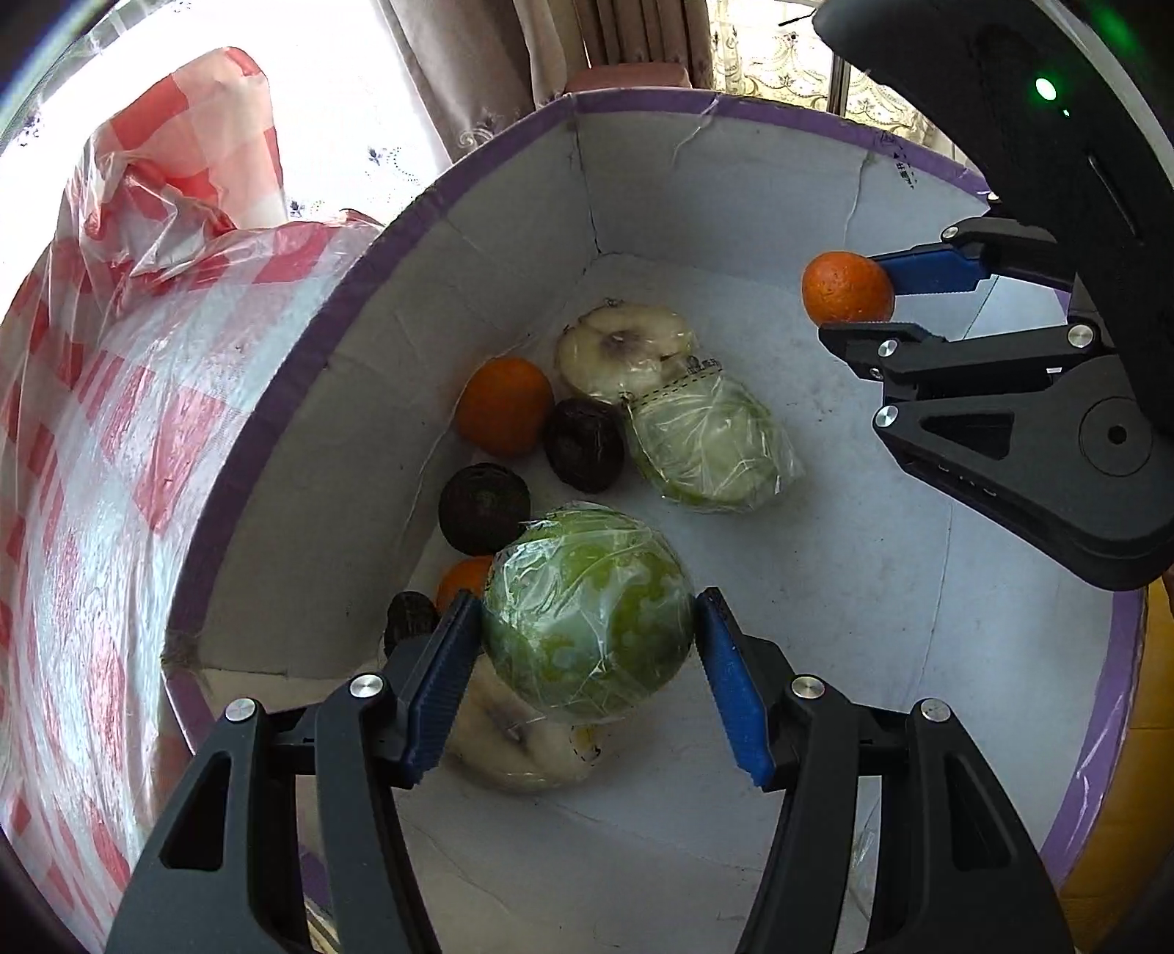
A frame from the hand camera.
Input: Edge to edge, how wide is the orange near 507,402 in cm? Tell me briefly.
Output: I'd estimate 3.9 centimeters.
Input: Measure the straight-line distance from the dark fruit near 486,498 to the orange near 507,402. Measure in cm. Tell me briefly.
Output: My estimate is 4.2 centimeters.
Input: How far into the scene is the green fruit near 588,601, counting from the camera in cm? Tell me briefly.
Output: 9.5 centimeters from the camera.
